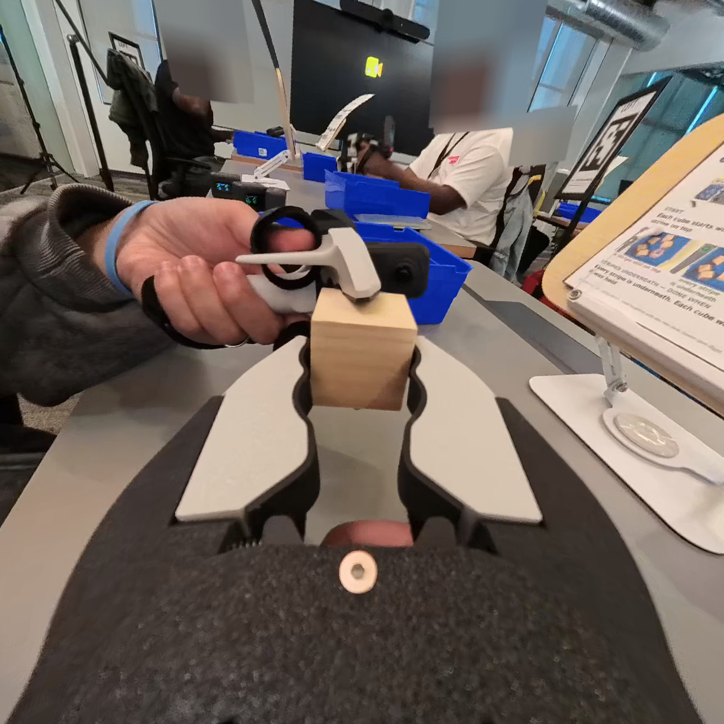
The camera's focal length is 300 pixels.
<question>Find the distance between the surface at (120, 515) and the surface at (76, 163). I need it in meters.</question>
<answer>5.587 meters</answer>
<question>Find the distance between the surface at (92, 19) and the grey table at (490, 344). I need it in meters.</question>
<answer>5.561 meters</answer>
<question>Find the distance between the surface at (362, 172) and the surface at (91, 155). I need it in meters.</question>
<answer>4.627 meters</answer>
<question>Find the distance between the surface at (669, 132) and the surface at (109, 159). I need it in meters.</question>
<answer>7.904 meters</answer>
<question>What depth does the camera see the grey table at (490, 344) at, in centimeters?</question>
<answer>48.3 centimeters</answer>
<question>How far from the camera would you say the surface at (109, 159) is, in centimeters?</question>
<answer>369.0 centimeters</answer>
